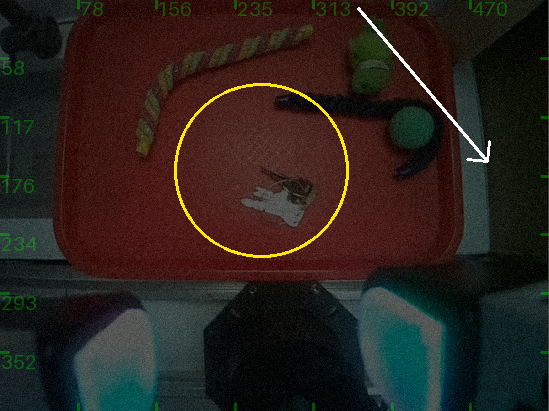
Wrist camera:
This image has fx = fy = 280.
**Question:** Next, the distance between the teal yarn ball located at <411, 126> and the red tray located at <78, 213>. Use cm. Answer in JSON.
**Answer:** {"estimate_cm": 34.1}

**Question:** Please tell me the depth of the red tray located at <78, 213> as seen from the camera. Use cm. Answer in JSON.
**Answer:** {"estimate_cm": 28.3}

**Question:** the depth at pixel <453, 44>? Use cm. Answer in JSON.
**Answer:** {"estimate_cm": 28.4}

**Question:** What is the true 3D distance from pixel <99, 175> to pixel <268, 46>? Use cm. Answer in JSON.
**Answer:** {"estimate_cm": 22.1}

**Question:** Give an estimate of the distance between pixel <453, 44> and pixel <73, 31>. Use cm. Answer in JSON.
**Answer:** {"estimate_cm": 41.3}

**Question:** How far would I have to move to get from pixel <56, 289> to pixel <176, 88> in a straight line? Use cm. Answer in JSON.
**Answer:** {"estimate_cm": 24.6}

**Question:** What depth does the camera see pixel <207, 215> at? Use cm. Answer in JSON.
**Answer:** {"estimate_cm": 28.6}

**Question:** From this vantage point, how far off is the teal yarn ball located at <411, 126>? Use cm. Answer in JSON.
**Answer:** {"estimate_cm": 26.1}

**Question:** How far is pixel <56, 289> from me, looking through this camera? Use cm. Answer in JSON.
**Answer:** {"estimate_cm": 28.1}

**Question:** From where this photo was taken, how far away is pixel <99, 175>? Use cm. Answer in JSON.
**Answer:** {"estimate_cm": 28.6}

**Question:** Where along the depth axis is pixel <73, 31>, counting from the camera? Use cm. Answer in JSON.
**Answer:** {"estimate_cm": 28.3}

